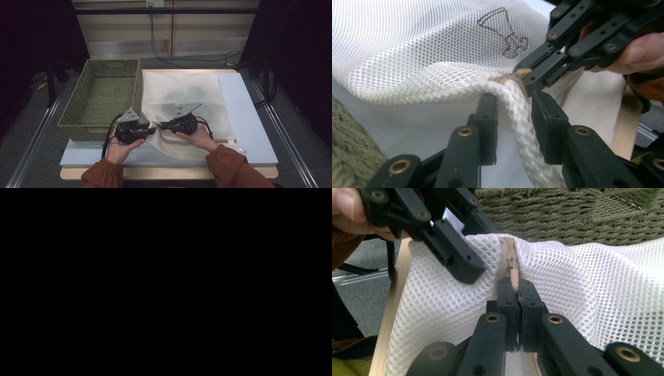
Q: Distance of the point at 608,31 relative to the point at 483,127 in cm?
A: 12.1 cm
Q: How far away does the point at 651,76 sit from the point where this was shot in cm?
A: 21.3 cm
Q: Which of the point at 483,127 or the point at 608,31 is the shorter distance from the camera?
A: the point at 483,127
